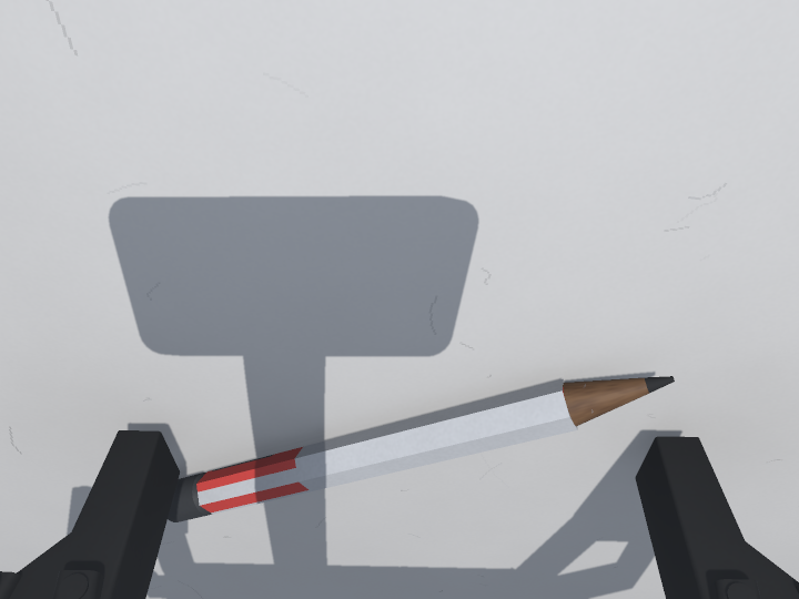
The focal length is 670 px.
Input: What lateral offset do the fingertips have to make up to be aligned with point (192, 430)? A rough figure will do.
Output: 5 centimetres to the left.
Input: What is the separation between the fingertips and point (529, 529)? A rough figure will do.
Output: 6 centimetres.
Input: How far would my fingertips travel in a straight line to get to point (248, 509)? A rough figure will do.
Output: 6 centimetres.
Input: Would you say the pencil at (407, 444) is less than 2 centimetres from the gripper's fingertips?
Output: Yes.
